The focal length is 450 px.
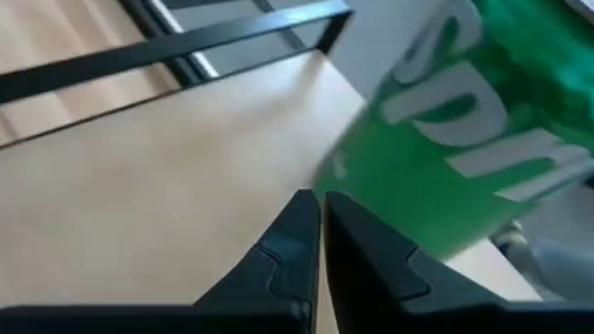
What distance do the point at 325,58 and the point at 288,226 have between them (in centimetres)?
18.1

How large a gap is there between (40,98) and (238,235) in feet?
0.816

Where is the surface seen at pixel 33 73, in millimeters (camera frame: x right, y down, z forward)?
(-82, -29, 136)

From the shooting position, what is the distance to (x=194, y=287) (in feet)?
0.511

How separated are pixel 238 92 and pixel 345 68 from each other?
1.745m

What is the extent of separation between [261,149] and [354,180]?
5.0cm

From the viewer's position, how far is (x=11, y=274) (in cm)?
13.5

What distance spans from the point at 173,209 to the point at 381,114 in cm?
8.3

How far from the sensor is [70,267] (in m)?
0.143

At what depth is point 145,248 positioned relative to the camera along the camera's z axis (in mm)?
156

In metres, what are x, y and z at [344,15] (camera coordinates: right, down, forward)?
(0.025, -0.079, 0.229)

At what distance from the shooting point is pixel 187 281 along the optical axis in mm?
156

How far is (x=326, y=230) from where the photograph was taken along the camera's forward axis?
0.096 meters

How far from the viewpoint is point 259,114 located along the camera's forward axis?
209 millimetres

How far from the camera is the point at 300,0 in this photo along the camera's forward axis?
205.5 centimetres

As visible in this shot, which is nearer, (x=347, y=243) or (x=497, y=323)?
(x=497, y=323)

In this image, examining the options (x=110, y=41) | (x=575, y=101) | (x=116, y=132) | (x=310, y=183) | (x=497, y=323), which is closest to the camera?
(x=497, y=323)

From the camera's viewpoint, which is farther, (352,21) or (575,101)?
(352,21)

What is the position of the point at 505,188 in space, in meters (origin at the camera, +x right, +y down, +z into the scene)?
(0.064, 0.007, 0.139)

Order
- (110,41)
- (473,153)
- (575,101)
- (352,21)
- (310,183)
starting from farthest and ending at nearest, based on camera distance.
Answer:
(352,21) > (110,41) > (310,183) > (473,153) > (575,101)

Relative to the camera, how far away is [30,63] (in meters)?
0.345

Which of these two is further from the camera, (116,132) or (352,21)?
(352,21)

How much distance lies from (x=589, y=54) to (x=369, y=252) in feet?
0.257
